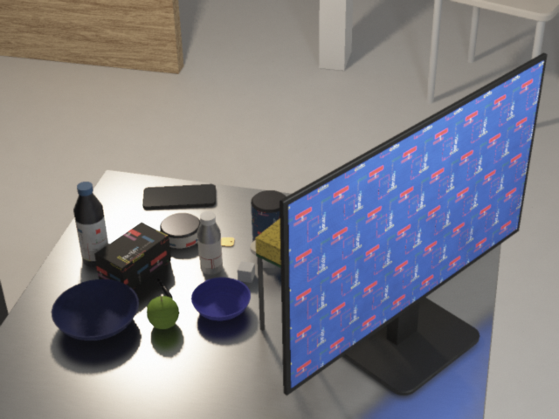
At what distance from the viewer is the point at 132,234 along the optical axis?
1932mm

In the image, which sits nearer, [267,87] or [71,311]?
[71,311]

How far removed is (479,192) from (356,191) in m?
0.35

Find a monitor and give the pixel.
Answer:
(404,237)

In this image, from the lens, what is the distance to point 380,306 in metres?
1.63

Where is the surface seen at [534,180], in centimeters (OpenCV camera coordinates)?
(85.9, -9.9, 332.6)

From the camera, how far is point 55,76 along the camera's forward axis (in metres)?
3.97

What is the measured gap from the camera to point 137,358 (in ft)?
5.74

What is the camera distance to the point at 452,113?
4.999 feet

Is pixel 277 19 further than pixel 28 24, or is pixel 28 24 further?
pixel 277 19

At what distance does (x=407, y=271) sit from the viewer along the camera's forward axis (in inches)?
64.57

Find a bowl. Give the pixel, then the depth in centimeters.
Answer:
(95,309), 184.9 centimeters

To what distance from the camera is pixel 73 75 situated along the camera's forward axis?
3.97 metres

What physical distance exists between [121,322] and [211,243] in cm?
22.6

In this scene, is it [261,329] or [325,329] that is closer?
[325,329]

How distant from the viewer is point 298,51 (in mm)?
4104

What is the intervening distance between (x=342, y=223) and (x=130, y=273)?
0.58m

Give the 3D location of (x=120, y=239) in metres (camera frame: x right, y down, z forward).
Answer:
(-0.310, 0.059, 1.919)

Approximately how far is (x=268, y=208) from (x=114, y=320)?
1.195 ft
